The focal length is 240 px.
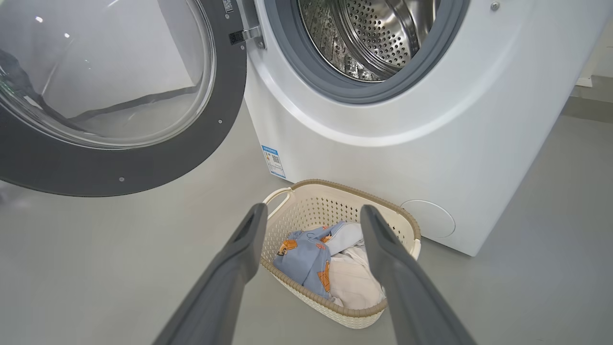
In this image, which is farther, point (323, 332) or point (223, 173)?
point (223, 173)

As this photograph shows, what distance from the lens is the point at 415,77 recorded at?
1.080 ft

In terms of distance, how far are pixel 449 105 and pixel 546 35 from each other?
11.8cm

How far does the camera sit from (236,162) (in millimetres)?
856

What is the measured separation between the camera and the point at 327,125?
1.607 feet

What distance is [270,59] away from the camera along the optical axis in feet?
1.570

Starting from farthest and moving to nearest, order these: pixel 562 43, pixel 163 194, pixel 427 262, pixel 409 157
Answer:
pixel 163 194
pixel 427 262
pixel 409 157
pixel 562 43

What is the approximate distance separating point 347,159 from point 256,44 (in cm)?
29.3

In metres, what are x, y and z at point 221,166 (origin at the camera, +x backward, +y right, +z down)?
(-0.846, -0.296, -0.017)

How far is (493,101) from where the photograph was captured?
0.277m

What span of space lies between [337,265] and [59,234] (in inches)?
33.83

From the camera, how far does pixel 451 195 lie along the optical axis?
15.34 inches

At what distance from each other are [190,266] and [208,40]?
48.0 centimetres

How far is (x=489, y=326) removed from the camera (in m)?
0.372

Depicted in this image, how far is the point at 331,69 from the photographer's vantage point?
1.528 ft

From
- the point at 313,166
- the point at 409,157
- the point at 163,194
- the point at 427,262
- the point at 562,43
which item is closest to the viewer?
the point at 562,43

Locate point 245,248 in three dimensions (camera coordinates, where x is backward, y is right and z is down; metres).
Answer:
(-0.075, -0.019, 0.024)

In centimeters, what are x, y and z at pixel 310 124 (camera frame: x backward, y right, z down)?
(-50.4, 1.1, -10.0)

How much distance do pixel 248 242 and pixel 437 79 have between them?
1.123 feet

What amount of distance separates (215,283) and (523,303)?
0.548 meters

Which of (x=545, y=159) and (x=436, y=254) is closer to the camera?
(x=436, y=254)

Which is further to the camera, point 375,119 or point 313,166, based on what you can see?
point 313,166

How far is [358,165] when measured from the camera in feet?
1.578
